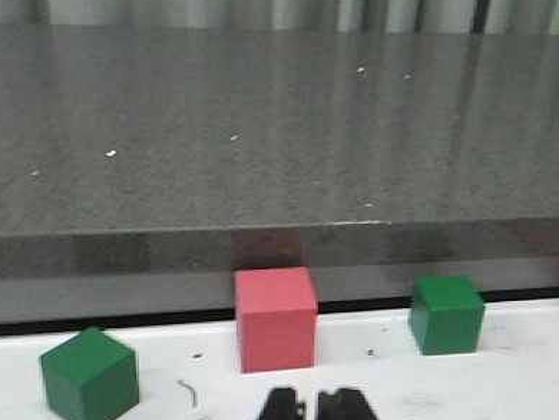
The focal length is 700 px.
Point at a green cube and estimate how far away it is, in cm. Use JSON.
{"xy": [91, 369], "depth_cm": 48.8}
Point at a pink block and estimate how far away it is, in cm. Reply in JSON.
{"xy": [275, 297], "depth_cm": 55.4}
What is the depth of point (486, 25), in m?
1.187
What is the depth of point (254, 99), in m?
0.842
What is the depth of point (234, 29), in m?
1.111
